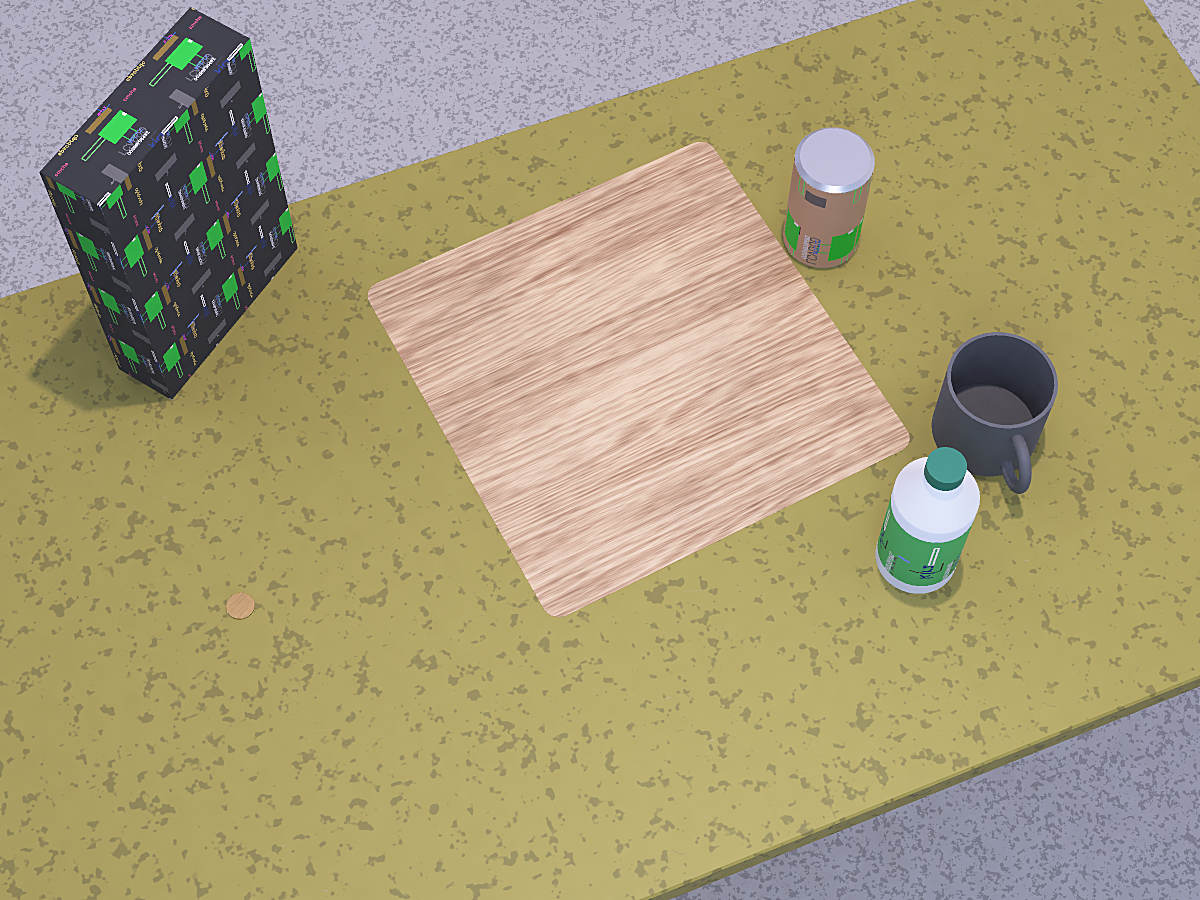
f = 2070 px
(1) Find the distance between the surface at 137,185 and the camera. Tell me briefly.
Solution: Estimated at 1.51 m.
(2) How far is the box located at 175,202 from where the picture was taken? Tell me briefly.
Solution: Around 1.57 m.
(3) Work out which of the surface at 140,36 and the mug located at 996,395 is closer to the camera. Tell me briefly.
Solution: Should be the mug located at 996,395.
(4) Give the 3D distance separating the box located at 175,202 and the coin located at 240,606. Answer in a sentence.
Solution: That's roughly 0.32 m.
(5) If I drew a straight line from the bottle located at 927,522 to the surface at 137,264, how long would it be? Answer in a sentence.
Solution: It's about 0.63 m.
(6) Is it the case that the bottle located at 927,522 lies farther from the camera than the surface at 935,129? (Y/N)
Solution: N
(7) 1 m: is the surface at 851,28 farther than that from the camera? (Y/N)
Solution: Y
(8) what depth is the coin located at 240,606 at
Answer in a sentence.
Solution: I'd say 1.65 m.
